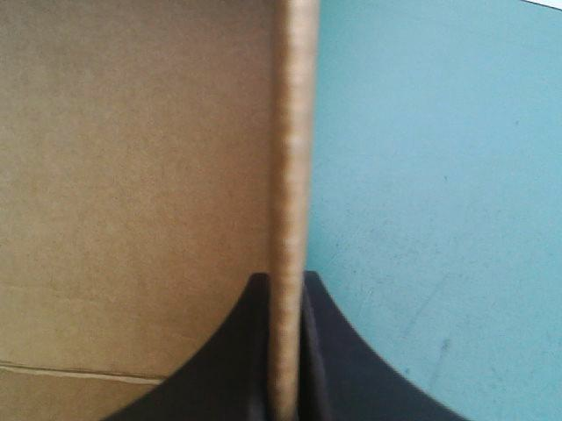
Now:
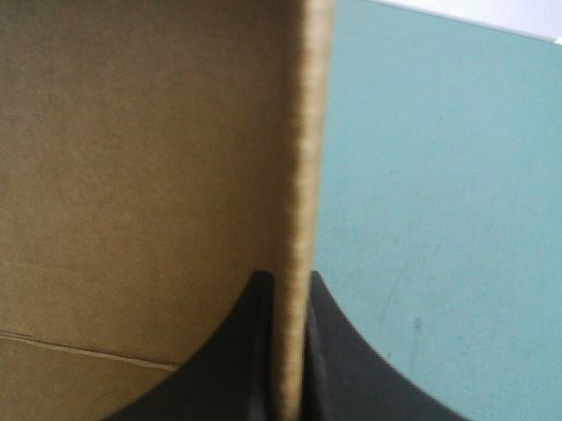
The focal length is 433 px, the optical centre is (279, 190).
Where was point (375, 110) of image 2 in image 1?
[437, 111]
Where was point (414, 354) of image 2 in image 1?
[437, 374]
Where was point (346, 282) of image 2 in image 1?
[375, 287]
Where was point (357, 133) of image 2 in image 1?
[413, 135]
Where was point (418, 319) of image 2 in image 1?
[448, 339]
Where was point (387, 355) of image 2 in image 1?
[407, 369]
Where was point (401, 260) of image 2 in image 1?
[440, 273]
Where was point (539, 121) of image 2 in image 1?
out of view
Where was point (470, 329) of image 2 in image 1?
[507, 360]
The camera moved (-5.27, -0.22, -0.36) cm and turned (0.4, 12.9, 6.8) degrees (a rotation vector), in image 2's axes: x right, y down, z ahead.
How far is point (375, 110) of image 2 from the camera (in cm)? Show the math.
Same point in image 1: (437, 111)
Lens distortion: small
Without the rotation = (437, 111) rotated by (-0.4, -12.9, -6.8) degrees = (324, 106)
Parallax in x = 324 - 375 = -51 px
Pixels from centre = 324 - 279 = 45 px
Depth = (focal length · move right - pixels from centre · move ahead) / parallax = (433 · (-5.27) - 45 · (-0.36)) / (-51) = (-2281.91 - (-16.2)) / (-51) = -2265.71 / (-51) = 44.4 cm
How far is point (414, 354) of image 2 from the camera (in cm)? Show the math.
Same point in image 1: (437, 374)
Lens distortion: small
Without the rotation = (437, 374) rotated by (-0.4, -12.9, -6.8) degrees = (353, 353)
Parallax in x = 353 - 414 = -61 px
Pixels from centre = 353 - 279 = 74 px
Depth = (focal length · move right - pixels from centre · move ahead) / parallax = (433 · (-5.27) - 74 · (-0.36)) / (-61) = (-2281.91 - (-26.64)) / (-61) = -2255.27 / (-61) = 37.0 cm
